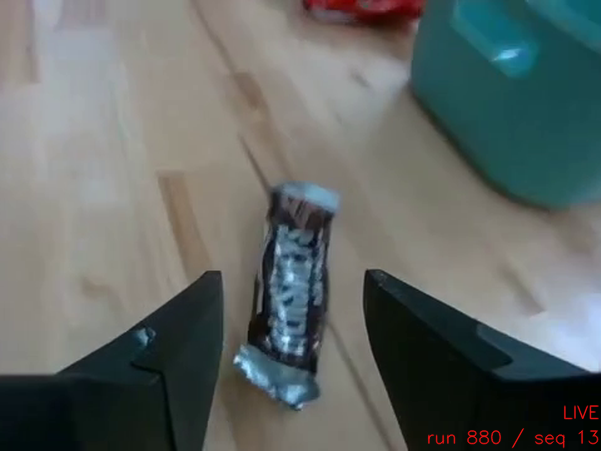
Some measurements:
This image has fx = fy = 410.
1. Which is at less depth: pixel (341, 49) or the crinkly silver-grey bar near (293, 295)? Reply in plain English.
Should be the crinkly silver-grey bar near (293, 295).
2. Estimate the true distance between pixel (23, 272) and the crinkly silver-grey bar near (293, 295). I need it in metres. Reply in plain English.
Just about 0.099 meters.
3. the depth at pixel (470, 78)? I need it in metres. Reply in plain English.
I'd estimate 0.189 meters.
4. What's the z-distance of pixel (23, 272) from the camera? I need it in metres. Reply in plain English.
The camera is 0.140 meters from pixel (23, 272).
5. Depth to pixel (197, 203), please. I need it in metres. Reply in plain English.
0.171 meters or so.
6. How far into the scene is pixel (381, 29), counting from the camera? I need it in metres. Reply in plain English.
The depth is 0.280 meters.
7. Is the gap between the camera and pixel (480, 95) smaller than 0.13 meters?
no
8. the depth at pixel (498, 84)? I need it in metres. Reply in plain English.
0.175 meters.
